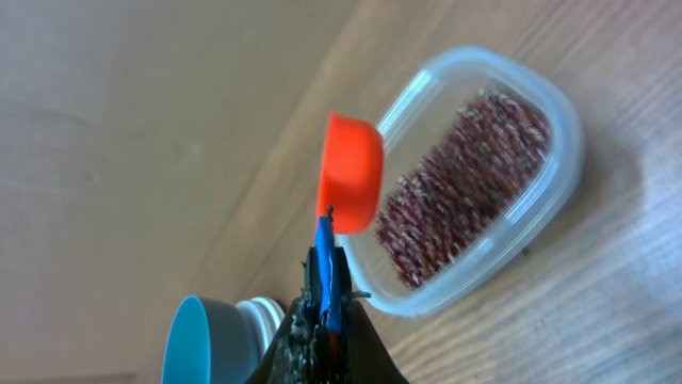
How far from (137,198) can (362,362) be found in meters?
0.591

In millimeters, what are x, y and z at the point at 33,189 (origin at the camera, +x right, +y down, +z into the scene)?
(-436, -2, 490)

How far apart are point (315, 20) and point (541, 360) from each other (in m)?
0.434

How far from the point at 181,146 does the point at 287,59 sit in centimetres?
20.4

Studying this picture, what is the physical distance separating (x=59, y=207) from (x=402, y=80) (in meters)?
0.536

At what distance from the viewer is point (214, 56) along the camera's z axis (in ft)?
1.457

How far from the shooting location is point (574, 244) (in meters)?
0.200

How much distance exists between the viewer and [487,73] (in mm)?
197

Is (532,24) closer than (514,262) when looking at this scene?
No

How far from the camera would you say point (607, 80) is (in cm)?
20.4

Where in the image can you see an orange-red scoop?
(352, 171)

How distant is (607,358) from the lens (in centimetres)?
17.8

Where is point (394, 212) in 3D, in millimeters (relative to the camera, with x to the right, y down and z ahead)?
(43, 17, 267)

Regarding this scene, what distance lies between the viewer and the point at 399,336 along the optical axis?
0.285 metres

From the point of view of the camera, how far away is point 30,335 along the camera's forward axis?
697mm

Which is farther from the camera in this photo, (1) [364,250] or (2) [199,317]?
(2) [199,317]

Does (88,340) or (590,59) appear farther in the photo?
(88,340)

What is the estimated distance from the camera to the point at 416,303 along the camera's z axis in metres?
0.191
